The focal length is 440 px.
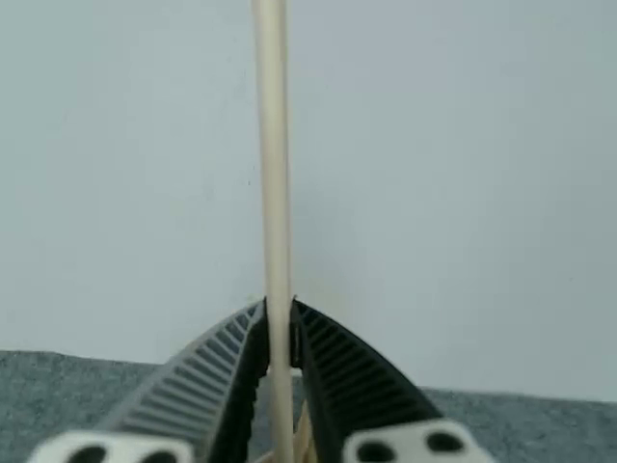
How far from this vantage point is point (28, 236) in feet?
0.995
